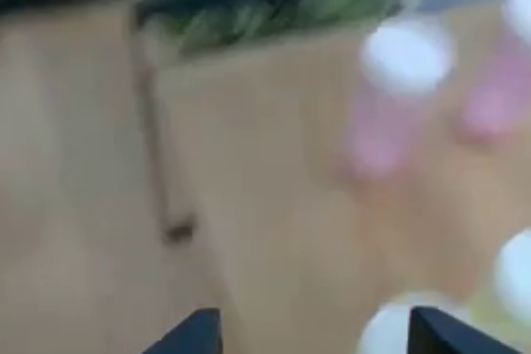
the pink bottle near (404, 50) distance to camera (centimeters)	19
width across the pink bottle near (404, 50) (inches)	1
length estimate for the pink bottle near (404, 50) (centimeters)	6
